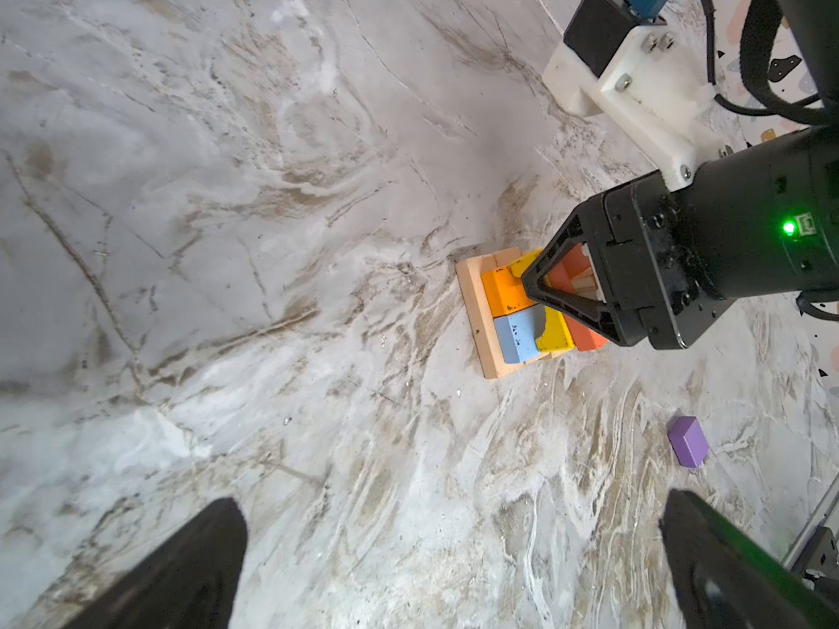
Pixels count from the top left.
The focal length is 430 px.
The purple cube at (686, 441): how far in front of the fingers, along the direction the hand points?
About 20.8 cm.
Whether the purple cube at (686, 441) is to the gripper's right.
yes
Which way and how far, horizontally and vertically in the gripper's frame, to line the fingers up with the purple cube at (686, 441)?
Right by 19.9 cm, down by 19.4 cm.
